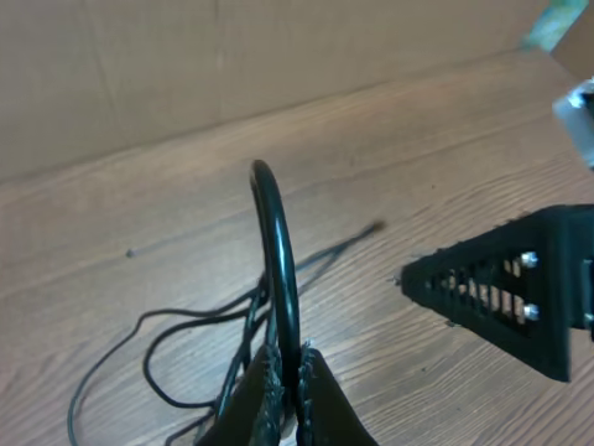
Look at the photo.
far object pixel [406, 187] vs the plain brown wall at [146, 74] ... Pixel [406, 187]
camera distance difference pixel [485, 190] vs pixel [22, 56] ... 228 millimeters
camera depth of pixel [11, 409] ... 410 millimeters
relative depth pixel [415, 114] wrt pixel [265, 65] ... 130 millimeters
